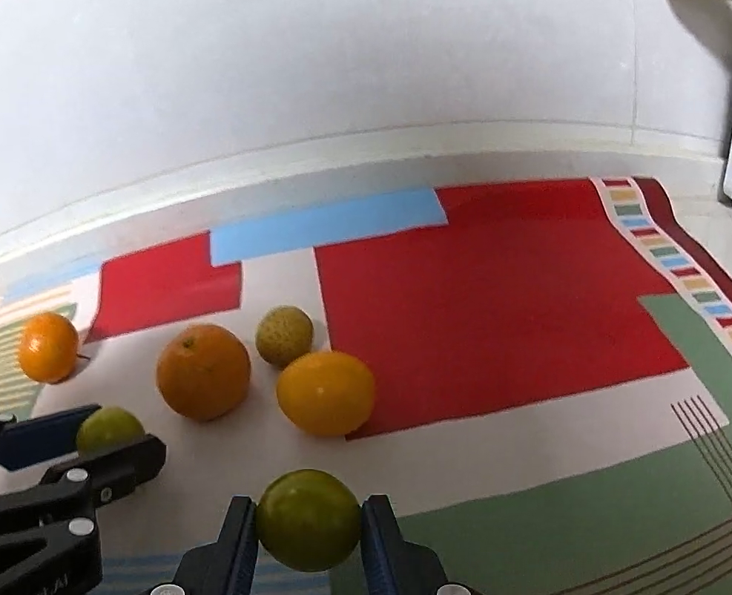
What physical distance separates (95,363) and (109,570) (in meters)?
0.135

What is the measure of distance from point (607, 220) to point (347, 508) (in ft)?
0.951

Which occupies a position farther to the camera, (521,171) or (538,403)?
(521,171)

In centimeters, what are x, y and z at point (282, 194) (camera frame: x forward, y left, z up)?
(31.2, 5.6, 7.3)

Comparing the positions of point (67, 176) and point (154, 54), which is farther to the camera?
point (67, 176)

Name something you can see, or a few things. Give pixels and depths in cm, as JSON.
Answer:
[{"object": "colourful mat", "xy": [488, 290], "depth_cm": 24.2}, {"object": "white tiled wall", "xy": [227, 61], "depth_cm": 26.8}]

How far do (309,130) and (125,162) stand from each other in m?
0.133

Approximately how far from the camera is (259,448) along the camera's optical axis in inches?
6.76

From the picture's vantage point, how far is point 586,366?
19.4 cm

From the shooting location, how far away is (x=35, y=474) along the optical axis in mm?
161

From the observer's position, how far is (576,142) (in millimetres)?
330

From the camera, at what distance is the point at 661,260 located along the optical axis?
0.868ft

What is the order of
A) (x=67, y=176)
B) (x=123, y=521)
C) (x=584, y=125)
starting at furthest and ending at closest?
(x=584, y=125) > (x=67, y=176) > (x=123, y=521)

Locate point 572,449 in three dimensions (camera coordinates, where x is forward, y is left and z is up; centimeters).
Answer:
(15.9, -8.3, -5.5)

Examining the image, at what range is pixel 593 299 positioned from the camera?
0.766 feet

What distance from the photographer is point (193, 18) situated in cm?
24.5

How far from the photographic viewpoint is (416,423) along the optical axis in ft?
0.581

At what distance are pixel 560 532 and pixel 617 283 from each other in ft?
0.545
